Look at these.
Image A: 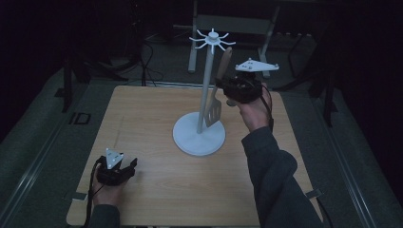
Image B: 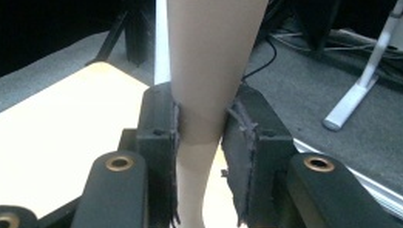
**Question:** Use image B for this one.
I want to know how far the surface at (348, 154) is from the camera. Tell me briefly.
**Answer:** Maybe 131 centimeters.

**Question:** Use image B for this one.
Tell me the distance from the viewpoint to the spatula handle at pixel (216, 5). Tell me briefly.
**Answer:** 7 centimeters.

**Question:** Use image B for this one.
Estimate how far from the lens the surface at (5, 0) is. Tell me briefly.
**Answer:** Around 125 centimeters.

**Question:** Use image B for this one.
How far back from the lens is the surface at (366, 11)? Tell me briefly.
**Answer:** Around 186 centimeters.

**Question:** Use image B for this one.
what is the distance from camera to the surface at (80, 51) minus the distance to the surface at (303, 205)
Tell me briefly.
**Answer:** 165 centimeters more distance.

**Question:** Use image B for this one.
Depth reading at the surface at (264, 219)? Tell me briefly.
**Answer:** 9 centimeters from the camera.

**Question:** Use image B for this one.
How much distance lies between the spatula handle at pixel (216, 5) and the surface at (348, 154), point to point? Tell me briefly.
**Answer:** Roughly 136 centimeters in a straight line.

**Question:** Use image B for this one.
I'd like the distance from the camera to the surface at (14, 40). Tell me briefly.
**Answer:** 138 centimeters.

